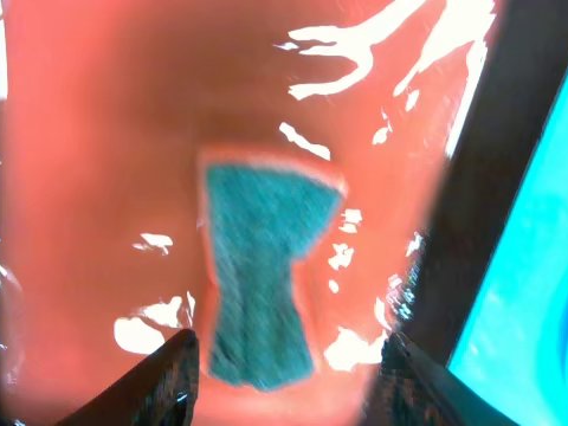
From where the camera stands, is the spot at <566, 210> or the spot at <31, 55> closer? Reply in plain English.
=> Between the spot at <566, 210> and the spot at <31, 55>, the one more in the foreground is the spot at <31, 55>.
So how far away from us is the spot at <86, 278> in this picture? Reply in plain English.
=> The depth of the spot at <86, 278> is 16.0 cm.
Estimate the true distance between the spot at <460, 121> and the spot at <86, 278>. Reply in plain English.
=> A straight line from the spot at <460, 121> to the spot at <86, 278> would be 16.4 cm long.
